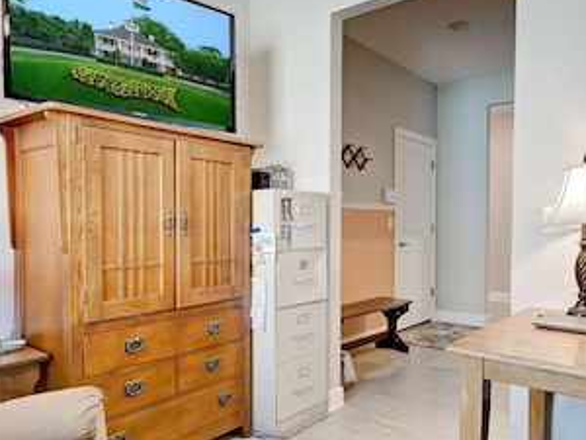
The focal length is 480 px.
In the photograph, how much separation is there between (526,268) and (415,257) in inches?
117

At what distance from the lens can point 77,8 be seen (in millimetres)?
2364

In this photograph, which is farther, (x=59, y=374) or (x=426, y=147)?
(x=426, y=147)

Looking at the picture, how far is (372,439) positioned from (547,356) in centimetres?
135

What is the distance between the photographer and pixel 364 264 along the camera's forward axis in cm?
439

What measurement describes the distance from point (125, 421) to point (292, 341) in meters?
0.92

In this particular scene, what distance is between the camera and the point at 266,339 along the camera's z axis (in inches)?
96.9

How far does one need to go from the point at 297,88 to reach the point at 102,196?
4.96 feet

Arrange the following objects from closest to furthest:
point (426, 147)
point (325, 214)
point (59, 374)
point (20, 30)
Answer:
point (59, 374)
point (20, 30)
point (325, 214)
point (426, 147)

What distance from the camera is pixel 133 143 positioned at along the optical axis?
2069 mm

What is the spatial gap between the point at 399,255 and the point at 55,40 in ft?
11.6

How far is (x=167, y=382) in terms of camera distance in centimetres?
213

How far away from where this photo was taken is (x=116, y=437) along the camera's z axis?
6.34 ft

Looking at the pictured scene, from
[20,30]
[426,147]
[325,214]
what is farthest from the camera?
[426,147]

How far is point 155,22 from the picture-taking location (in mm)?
2592

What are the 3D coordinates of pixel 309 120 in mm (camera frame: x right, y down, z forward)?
(111, -583, 2965)

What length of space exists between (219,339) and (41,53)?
5.05 feet

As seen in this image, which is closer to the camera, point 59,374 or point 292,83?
point 59,374

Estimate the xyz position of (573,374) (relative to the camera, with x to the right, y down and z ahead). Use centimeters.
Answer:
(76, 42, 122)

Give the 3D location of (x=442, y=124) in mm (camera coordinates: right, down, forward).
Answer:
(1717, -1054, 5495)

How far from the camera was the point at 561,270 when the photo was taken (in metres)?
2.03

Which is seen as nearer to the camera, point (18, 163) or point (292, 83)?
point (18, 163)

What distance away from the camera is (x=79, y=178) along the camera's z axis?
1.89 metres
